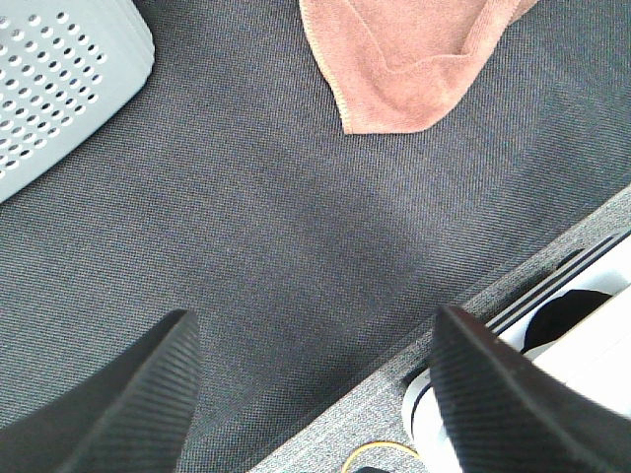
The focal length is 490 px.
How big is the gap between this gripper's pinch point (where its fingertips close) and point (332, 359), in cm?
18.2

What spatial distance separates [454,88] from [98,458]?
28.9 cm

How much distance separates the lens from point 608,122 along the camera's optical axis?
12.35 inches

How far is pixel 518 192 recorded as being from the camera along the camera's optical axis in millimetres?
308

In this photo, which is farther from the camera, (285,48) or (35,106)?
(285,48)

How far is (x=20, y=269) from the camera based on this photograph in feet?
1.032

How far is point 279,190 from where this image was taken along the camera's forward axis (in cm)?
31.5

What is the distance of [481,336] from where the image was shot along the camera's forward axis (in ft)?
0.326

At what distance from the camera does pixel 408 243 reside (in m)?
0.305

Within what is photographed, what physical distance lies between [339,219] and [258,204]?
5.3cm

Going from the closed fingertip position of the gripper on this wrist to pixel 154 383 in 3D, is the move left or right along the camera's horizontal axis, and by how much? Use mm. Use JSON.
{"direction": "left", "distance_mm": 29}

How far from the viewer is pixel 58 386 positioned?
299 mm

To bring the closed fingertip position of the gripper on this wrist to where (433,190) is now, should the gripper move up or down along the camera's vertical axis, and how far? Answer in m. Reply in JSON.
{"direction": "up", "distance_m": 0.047}

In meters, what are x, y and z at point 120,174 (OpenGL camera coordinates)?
(-0.128, 0.026, -0.323)

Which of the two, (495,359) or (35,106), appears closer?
(495,359)

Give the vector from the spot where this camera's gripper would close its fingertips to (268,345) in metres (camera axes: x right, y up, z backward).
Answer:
(-0.027, -0.048, -0.176)

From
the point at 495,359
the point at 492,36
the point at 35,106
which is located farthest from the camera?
the point at 492,36

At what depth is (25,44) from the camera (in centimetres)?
23.5

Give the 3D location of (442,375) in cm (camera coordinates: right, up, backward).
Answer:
(2.9, -3.7, -11.2)

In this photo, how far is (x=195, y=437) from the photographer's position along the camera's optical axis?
0.289 metres

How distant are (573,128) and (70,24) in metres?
0.298

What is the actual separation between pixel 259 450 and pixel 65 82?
23.7 cm

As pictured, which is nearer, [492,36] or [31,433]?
[31,433]

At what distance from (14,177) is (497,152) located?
0.303 meters

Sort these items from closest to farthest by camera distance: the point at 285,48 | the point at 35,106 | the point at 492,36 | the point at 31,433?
the point at 31,433 → the point at 35,106 → the point at 492,36 → the point at 285,48

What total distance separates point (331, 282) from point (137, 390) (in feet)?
0.737

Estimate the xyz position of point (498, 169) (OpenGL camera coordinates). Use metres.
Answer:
(0.117, 0.028, -0.311)
